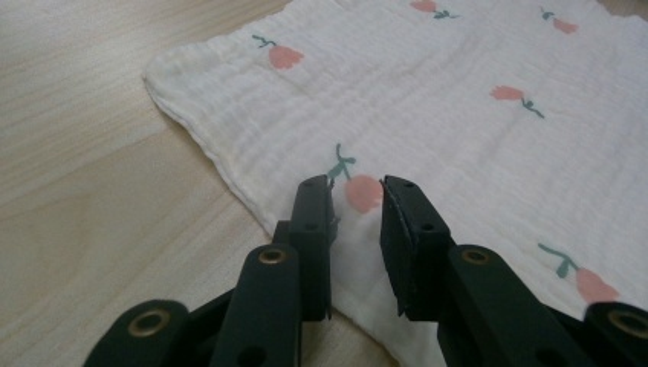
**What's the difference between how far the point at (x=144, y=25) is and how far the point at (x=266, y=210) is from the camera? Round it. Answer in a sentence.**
With the point at (x=266, y=210) set to zero depth, the point at (x=144, y=25) sits at 4 cm.

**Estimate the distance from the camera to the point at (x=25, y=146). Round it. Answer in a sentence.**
The camera sees the point at (x=25, y=146) at a depth of 12 cm.

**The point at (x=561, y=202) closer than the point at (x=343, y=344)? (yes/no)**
No.

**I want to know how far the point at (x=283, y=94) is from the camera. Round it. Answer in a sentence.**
Looking through the camera, the point at (x=283, y=94) is about 15 cm away.

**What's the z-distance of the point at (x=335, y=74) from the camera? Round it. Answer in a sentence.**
The z-distance from the camera to the point at (x=335, y=74) is 16 cm.

